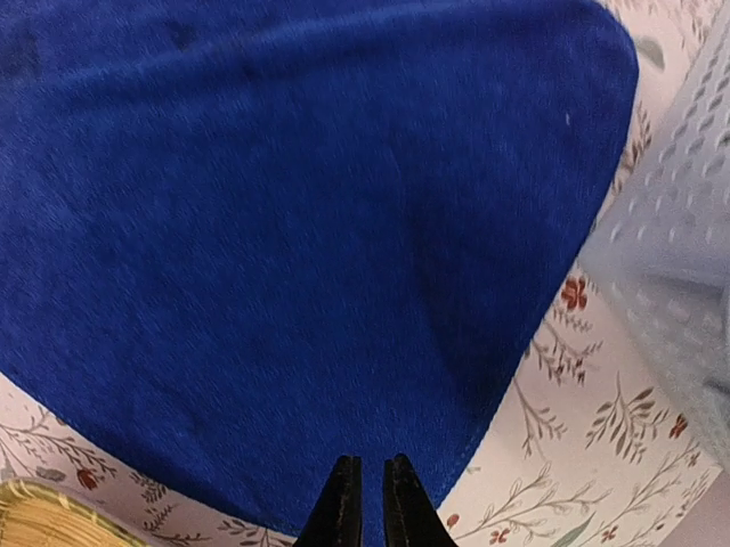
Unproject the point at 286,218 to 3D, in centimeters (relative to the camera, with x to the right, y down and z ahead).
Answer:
(-2.7, -1.8, 13.1)

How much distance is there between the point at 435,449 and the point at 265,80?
15.6cm

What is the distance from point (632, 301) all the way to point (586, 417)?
6.8cm

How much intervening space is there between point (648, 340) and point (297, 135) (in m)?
0.16

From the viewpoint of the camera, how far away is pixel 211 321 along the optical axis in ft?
0.43

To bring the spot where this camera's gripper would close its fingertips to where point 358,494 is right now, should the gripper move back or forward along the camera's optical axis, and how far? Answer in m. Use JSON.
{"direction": "back", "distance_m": 0.019}

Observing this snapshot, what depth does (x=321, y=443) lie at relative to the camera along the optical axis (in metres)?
0.14

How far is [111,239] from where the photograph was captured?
0.12m

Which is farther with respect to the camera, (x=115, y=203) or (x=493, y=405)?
(x=493, y=405)

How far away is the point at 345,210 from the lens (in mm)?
133

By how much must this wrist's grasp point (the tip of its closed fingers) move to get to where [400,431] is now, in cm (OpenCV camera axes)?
(1.2, 1.0, 5.0)

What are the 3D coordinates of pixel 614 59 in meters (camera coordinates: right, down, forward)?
(0.115, -0.098, 0.137)

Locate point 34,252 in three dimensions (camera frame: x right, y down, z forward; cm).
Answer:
(-13.8, -0.8, 12.1)

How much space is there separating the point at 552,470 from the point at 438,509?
58mm

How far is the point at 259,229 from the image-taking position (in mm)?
130

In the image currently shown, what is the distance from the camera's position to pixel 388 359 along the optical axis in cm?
14.0

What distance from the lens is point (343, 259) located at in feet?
0.44

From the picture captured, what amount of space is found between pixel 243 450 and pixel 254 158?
4.38 inches

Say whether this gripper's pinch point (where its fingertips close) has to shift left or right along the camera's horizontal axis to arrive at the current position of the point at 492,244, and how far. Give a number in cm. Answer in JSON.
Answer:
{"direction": "right", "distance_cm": 4.5}

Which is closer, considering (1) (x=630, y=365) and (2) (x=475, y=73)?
(2) (x=475, y=73)

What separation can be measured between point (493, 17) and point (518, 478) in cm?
20.2

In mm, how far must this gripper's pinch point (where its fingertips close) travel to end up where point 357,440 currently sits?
51

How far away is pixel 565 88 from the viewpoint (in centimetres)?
13.6

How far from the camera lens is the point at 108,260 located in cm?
12.6

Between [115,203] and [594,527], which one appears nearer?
[115,203]
